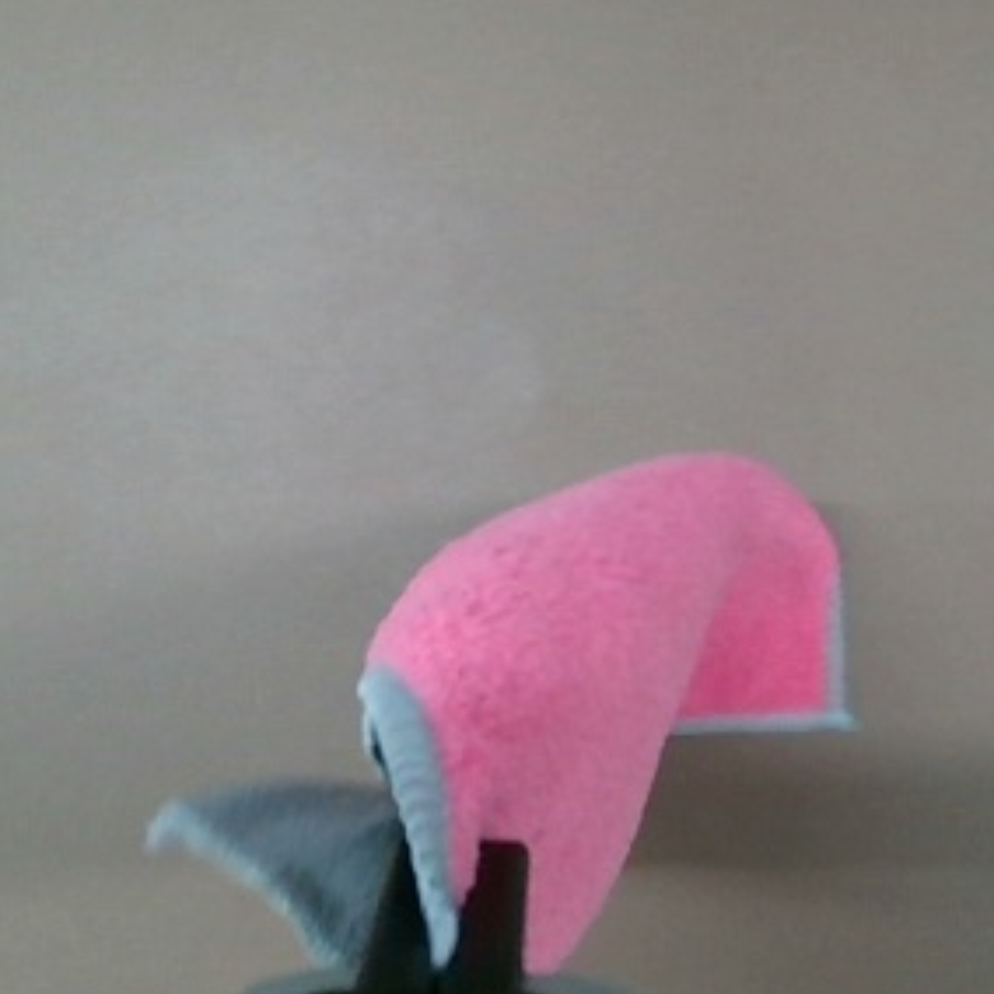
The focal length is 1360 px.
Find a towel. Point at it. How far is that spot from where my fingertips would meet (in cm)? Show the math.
Where the fingertips would meet: at (465, 922), depth: about 16.4 cm
Towel: at (652, 600), depth: about 19.9 cm
Ahead = object depth - fingertip depth = 19.9 - 16.4 = 3.5 cm
Right of the fingertips: about 2.5 cm
Down from the fingertips: about -3.5 cm
Distance = sqrt(ahead^2 + right^2 + down^2) = sqrt(3.5^2 + 2.5^2 + (-3.5)^2) = 5.5 cm
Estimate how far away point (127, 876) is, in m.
0.419
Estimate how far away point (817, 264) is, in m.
0.422
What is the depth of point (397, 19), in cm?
43.3
